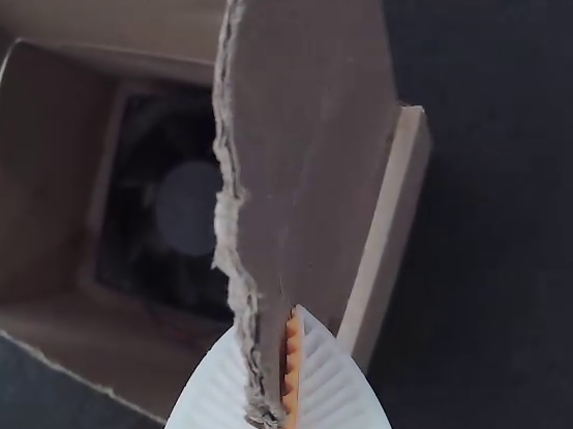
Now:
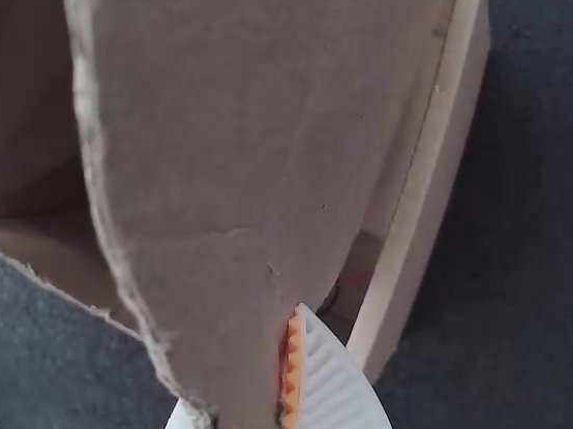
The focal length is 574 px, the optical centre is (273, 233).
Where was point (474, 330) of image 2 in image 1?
[412, 403]
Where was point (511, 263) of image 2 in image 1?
[445, 348]
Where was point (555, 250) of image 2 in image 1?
[485, 337]
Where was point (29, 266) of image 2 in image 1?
[35, 347]
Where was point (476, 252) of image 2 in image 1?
[415, 339]
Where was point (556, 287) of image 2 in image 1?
[486, 368]
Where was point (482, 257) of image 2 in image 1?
[420, 344]
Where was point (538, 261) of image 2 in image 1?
[469, 346]
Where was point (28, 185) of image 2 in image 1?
[26, 269]
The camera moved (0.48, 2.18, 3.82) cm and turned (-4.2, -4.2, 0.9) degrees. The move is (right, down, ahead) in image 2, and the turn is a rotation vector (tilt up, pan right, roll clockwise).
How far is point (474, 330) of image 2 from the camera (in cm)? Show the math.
In image 1: (412, 403)
Lens distortion: too large to triangulate
Estimated depth ≈ 21.0 cm
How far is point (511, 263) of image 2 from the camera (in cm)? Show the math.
In image 1: (445, 348)
Lens distortion: too large to triangulate
Estimated depth ≈ 20.2 cm
